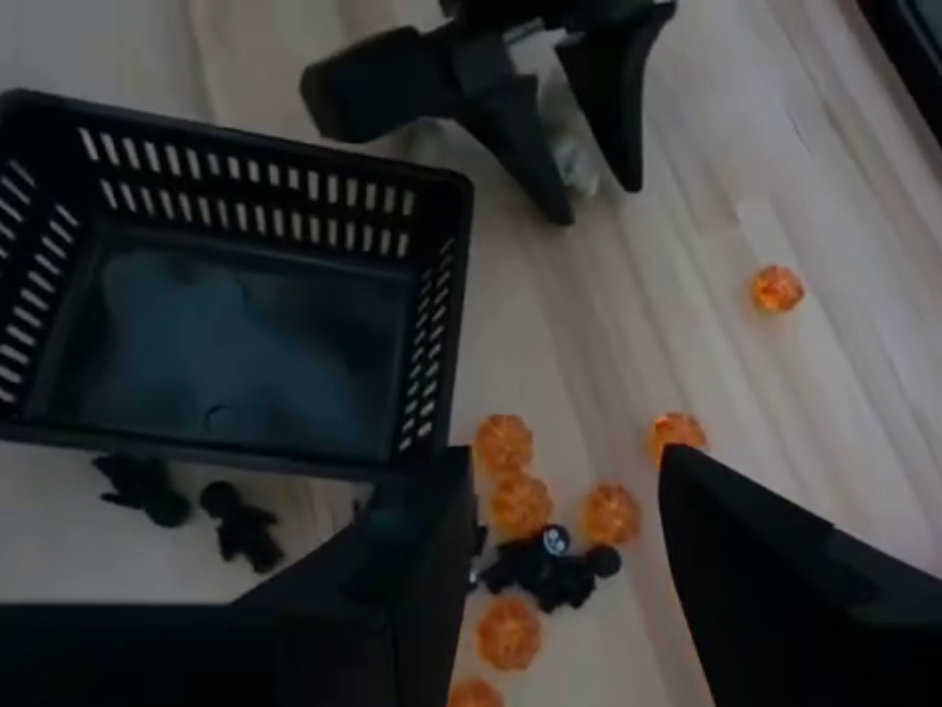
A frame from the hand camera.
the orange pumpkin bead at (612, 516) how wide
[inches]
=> around 0.9 inches
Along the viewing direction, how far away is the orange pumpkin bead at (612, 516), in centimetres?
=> around 24.9 centimetres
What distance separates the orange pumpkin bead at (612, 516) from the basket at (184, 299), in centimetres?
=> around 18.4 centimetres
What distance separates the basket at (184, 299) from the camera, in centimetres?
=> around 24.6 centimetres
